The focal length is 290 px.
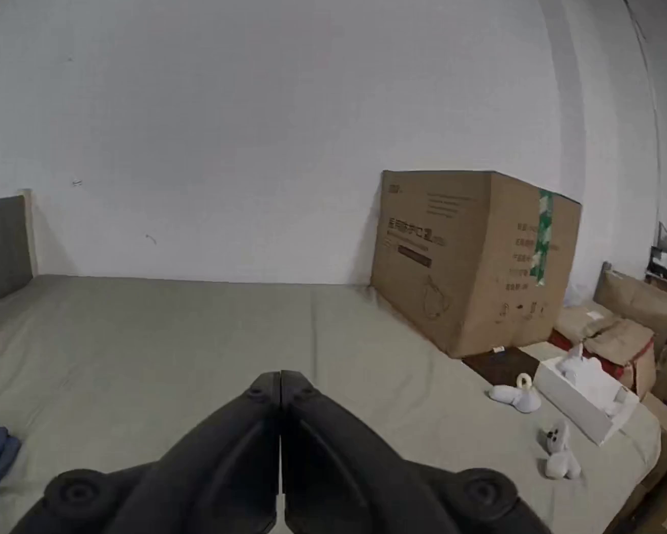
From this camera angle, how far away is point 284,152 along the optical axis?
101.5 centimetres

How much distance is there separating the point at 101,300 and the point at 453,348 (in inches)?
42.42

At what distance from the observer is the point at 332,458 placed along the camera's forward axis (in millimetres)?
65

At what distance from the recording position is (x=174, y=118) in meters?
0.846

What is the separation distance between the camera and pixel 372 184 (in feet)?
3.800

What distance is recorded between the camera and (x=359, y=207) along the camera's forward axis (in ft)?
3.841

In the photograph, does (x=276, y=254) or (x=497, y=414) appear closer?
(x=497, y=414)

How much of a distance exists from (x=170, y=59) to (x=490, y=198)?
115.2cm

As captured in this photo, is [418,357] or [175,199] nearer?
[418,357]

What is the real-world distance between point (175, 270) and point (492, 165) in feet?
5.028

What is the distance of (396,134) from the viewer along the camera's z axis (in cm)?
111.9

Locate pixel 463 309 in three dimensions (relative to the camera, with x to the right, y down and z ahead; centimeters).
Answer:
(35.1, 11.2, 72.8)

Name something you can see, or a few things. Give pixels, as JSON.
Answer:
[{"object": "tissue box", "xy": [581, 389]}]

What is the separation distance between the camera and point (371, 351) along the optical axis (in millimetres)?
729

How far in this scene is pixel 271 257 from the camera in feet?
3.650

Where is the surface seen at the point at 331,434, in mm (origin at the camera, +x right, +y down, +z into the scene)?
(1, 46, 72)

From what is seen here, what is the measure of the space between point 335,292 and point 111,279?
888 millimetres
